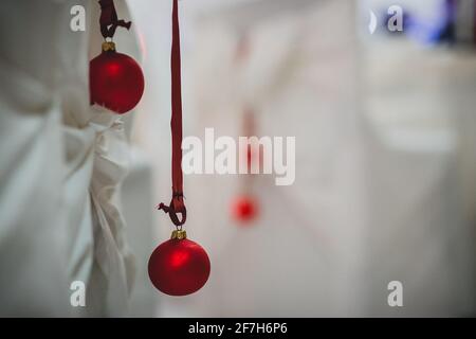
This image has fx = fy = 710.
- lens-to-red christmas ball seen at (115,81) distance (cm): 65
- dist the ornament hanger loop seen at (176,210) to the red christmas ball seen at (115,81) (cm): 14
- the ornament hanger loop seen at (176,210) depth (from camera) (cm): 69
- camera depth of the spot at (10,221) (cm): 60
- the spot at (52,280) depth value (cm): 60
- the spot at (52,280) → the spot at (31,5) length (cm): 24
